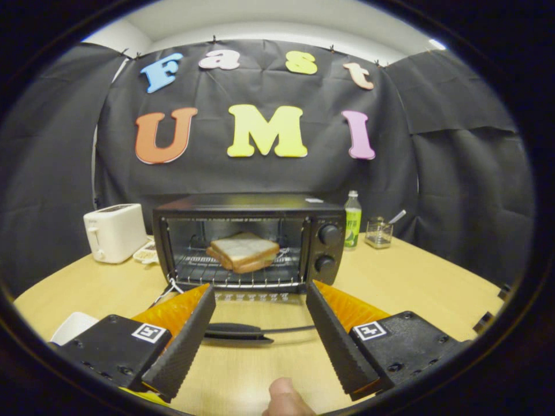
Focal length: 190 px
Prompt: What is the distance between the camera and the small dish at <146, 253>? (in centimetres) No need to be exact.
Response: 43 cm.

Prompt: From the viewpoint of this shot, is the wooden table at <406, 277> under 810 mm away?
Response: Yes.

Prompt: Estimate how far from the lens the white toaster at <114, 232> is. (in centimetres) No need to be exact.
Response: 36 cm.

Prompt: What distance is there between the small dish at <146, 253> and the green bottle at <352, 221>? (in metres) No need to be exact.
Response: 0.62 m.

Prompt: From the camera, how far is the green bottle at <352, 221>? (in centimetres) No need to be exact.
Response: 54 cm.

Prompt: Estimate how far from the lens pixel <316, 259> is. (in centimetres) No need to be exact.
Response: 30 cm.

